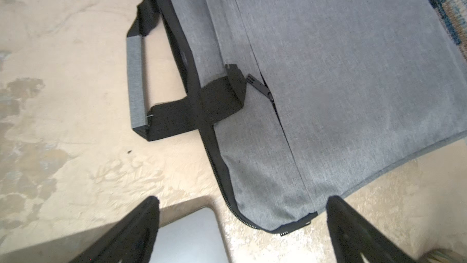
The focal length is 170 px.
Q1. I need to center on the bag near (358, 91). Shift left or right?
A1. Right.

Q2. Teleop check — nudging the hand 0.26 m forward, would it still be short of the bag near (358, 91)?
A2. No.

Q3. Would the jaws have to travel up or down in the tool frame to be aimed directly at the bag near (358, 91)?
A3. Up.

